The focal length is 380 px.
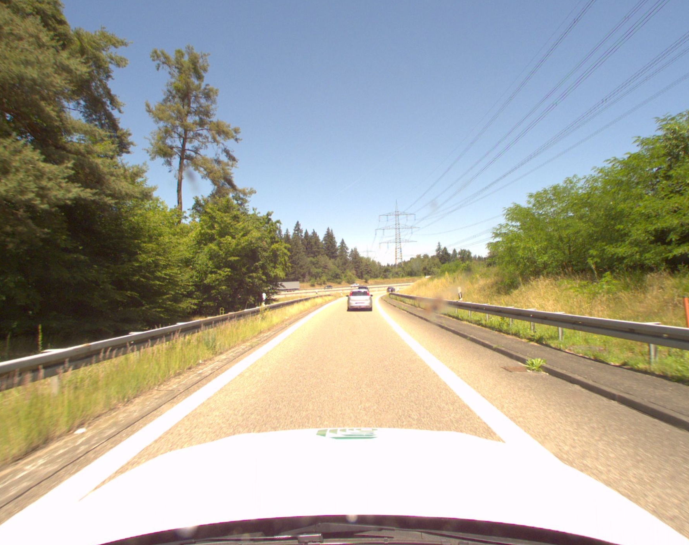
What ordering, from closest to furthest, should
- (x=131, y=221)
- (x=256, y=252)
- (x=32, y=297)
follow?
(x=32, y=297), (x=131, y=221), (x=256, y=252)

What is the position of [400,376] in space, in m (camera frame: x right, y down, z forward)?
(0.97, 1.76, 6.43)

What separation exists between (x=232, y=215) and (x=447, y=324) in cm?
1358

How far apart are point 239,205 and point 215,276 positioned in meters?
7.17

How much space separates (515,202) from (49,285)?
2284 cm

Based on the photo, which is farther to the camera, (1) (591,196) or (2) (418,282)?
(2) (418,282)

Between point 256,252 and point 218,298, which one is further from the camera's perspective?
point 256,252

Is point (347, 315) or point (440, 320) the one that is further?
point (347, 315)

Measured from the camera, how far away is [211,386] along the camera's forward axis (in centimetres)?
587

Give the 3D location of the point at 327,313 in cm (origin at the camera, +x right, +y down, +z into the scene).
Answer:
(-101, 253, 2335)

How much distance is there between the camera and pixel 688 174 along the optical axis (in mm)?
13139

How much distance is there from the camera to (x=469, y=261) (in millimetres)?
54190

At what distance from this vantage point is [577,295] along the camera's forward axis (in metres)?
12.7

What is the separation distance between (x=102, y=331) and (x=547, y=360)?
1399 centimetres

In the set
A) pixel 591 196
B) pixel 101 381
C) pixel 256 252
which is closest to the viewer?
pixel 101 381

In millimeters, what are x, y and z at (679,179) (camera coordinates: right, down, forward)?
(11893, -3242, 13584)

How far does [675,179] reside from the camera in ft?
44.5

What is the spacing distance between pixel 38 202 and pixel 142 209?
8.34 meters

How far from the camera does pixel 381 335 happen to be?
40.0 feet

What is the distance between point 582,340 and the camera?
8816 mm

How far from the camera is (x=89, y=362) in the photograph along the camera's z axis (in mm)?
5267

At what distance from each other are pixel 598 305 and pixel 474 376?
7.69 meters

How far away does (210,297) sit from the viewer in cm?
2102
